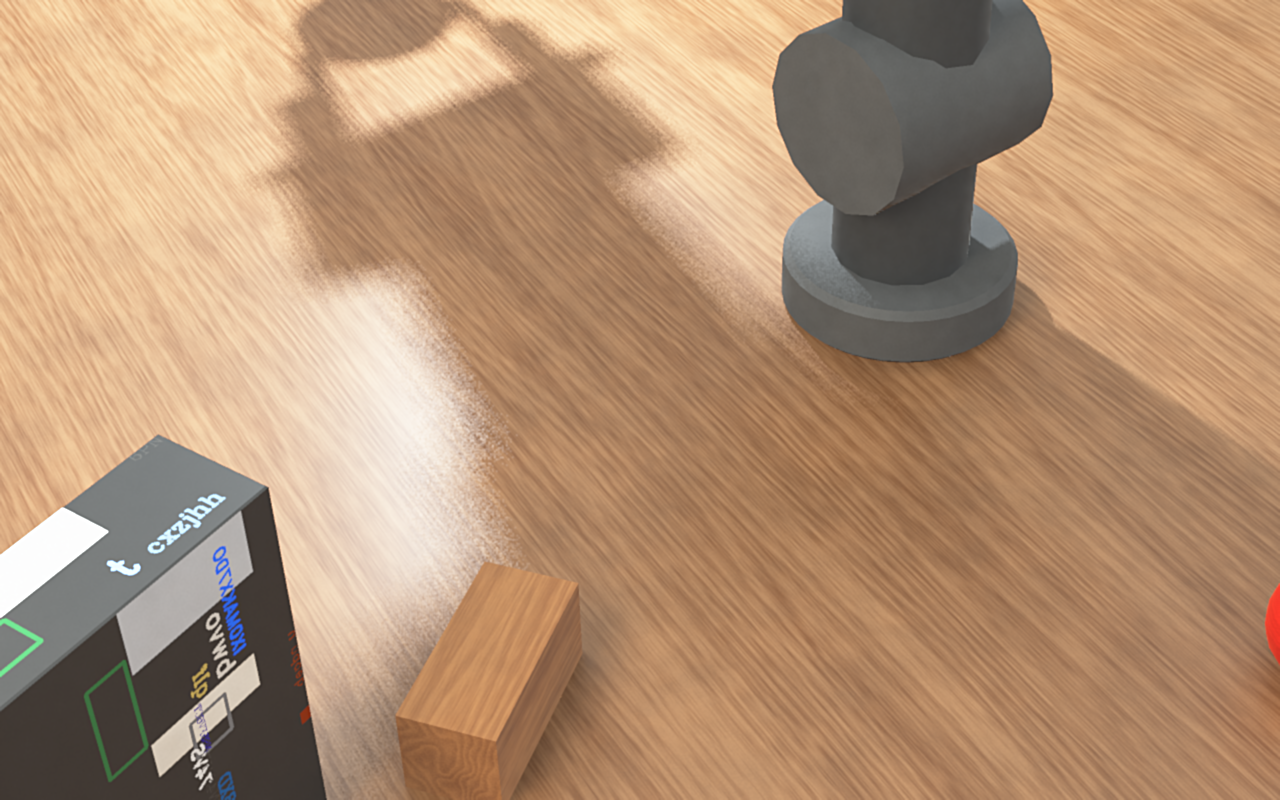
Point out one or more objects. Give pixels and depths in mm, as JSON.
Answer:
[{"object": "block", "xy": [490, 685], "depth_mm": 849}]

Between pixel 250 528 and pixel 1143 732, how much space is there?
410 mm

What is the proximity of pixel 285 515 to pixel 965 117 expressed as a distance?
1.311 feet

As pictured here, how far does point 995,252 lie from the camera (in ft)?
3.633

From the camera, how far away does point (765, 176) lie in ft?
4.054

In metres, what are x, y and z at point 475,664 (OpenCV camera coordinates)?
(-0.071, 0.114, 0.859)

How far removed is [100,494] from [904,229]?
19.44 inches

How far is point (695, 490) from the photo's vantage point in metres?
1.012

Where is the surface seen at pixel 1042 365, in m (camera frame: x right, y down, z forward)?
(0.220, -0.019, 1.085)

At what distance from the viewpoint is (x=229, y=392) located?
1.081 meters

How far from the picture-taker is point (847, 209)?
1048 mm

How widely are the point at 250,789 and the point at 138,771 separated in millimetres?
75

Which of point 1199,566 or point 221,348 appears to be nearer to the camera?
point 1199,566

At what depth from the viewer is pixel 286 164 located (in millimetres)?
1258

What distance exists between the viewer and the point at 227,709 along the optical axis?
0.754 meters

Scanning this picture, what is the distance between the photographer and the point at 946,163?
102.2 centimetres

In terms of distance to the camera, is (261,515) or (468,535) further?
(468,535)

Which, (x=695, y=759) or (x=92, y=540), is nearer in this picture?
(x=92, y=540)
